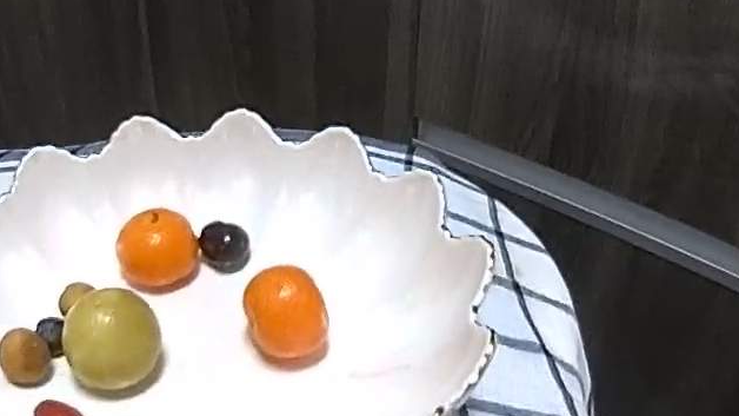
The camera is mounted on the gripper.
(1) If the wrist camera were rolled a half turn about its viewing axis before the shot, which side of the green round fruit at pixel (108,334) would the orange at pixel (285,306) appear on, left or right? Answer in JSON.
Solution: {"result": "left"}
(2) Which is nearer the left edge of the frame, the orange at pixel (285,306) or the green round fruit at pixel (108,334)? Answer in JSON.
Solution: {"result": "the green round fruit"}
